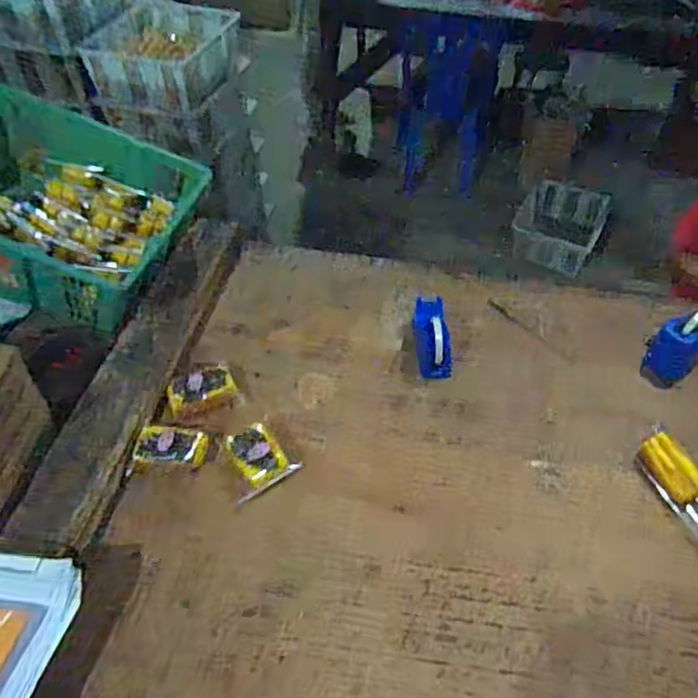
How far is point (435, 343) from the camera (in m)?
1.198
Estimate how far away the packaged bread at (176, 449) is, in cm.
103.5
